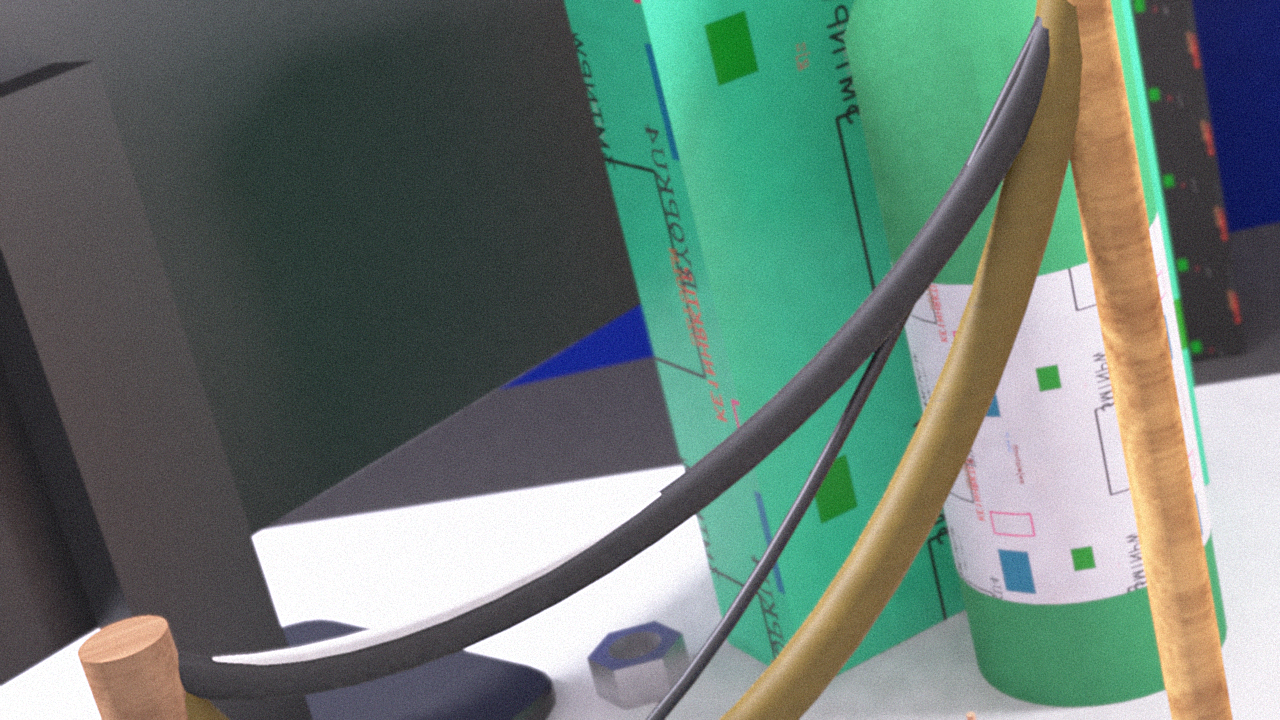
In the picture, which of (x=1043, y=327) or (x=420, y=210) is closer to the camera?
(x=1043, y=327)

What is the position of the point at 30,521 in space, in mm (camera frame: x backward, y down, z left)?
(-766, 55, 207)

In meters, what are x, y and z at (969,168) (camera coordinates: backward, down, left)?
(-0.459, -0.039, -0.067)

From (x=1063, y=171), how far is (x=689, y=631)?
0.447 metres

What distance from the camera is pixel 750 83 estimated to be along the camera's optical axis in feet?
2.468

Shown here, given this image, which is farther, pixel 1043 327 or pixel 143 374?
pixel 143 374

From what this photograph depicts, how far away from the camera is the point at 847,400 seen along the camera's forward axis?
797 mm

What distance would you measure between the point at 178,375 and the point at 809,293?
8.64 inches

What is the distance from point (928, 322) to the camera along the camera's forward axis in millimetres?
731

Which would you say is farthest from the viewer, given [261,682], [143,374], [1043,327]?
[143,374]

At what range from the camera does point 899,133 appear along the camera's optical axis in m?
0.705

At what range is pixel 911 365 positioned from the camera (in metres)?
0.807

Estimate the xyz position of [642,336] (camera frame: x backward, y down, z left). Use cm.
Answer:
(-319.6, -3.3, -0.4)

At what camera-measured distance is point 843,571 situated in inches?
18.83

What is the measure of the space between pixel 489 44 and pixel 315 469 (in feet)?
0.611

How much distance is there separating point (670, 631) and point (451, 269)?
0.171 meters

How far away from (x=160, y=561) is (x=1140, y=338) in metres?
0.409

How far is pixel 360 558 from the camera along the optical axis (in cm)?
102.6

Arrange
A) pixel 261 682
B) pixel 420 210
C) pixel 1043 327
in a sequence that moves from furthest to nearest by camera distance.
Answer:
pixel 420 210 > pixel 1043 327 > pixel 261 682

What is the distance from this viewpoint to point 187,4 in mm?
798

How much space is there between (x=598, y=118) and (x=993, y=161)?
343 mm

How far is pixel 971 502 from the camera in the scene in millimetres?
750
